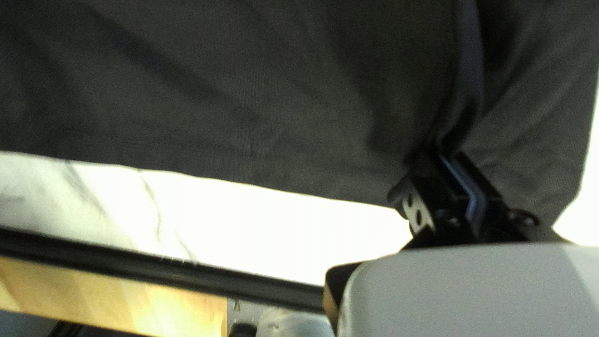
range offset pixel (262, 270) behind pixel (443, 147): 4.2 in
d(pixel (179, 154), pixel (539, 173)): 7.9 in
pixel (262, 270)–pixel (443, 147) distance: 6.7 in
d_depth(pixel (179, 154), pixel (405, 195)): 2.1 in
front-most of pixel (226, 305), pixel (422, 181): pixel (422, 181)
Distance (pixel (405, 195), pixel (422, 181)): 0.5 in
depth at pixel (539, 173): 7.0 in
